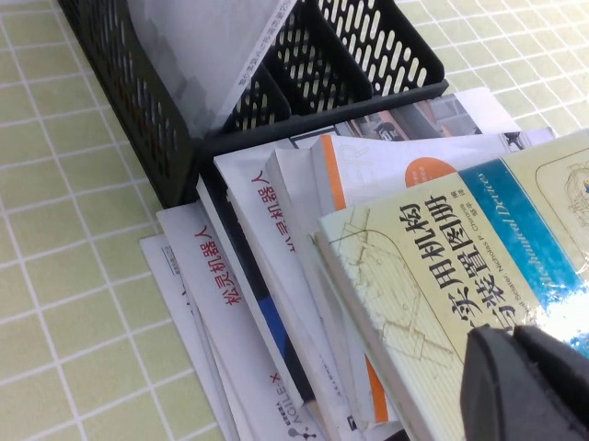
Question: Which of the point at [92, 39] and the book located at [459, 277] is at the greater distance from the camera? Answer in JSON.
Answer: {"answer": "point at [92, 39]"}

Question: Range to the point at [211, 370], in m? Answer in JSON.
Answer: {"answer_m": 0.398}

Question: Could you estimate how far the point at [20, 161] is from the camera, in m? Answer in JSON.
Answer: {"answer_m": 0.448}

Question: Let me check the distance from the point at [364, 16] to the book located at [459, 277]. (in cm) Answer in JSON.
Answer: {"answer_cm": 33.2}

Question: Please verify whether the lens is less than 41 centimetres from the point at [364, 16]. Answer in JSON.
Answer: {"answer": false}

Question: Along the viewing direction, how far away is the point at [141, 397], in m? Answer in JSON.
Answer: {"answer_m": 0.380}

